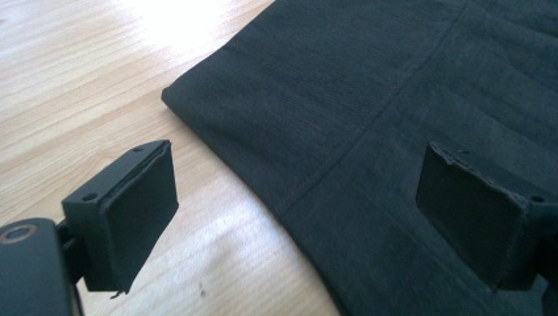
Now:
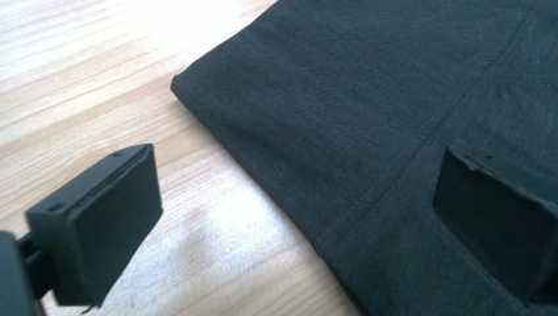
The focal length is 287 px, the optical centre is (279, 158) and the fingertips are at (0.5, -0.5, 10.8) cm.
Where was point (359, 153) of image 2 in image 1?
[310, 142]
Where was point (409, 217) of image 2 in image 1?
[349, 189]
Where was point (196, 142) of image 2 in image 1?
[184, 140]
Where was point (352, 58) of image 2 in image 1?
[308, 68]
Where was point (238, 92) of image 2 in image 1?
[215, 99]
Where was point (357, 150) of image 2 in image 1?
[309, 140]
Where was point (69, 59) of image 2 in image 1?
[80, 80]
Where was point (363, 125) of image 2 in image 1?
[316, 120]
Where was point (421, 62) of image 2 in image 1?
[365, 68]
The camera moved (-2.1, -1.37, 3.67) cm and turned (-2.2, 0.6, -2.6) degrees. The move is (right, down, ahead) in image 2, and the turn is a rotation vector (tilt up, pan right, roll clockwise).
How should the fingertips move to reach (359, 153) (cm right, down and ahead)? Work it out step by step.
Match in image 1: (310, 142)
Lens distortion: small
Without the rotation = (310, 142) rotated by (2.2, -0.6, 2.6) degrees = (308, 132)
Parallax in x = 308 - 359 = -51 px
Pixels from centre = 308 - 279 = 29 px
Depth = (focal length * move right - pixels from centre * move ahead) / parallax = (287 * (-2.1) - 29 * 3.67) / (-51) = (-602.7 - 106.43) / (-51) = -709.13 / (-51) = 13.9 cm
Right of the camera = (x - centre x) * depth / focal length = (359 - 279) * 13.9 / 287 = 3.9 cm
Down from the camera = (y - centre y) * depth / focal length = (153 - 158) * 13.9 / 287 = -0.2 cm
Offset = (right, down, depth) - fingertips = (3.9, -0.2, 13.9) - (0.5, -0.5, 10.8) = (3.4, 0.3, 3.1) cm
Between the fingers? no
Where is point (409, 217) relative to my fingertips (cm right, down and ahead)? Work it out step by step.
Match in image 1: (349, 189)
Lens distortion: small
Without the rotation = (349, 189) rotated by (2.2, -0.6, 2.6) degrees = (344, 181)
Parallax in x = 344 - 409 = -65 px
Pixels from centre = 344 - 279 = 65 px
Depth = (focal length * move right - pixels from centre * move ahead) / parallax = (287 * (-2.1) - 65 * 3.67) / (-65) = (-602.7 - 238.55) / (-65) = -841.25 / (-65) = 12.9 cm
Right of the camera = (x - centre x) * depth / focal length = (409 - 279) * 12.9 / 287 = 5.8 cm
Down from the camera = (y - centre y) * depth / focal length = (217 - 158) * 12.9 / 287 = 2.7 cm
Offset = (right, down, depth) - fingertips = (5.8, 2.7, 12.9) - (0.5, -0.5, 10.8) = (5.3, 3.2, 2.1) cm
Between the fingers? no
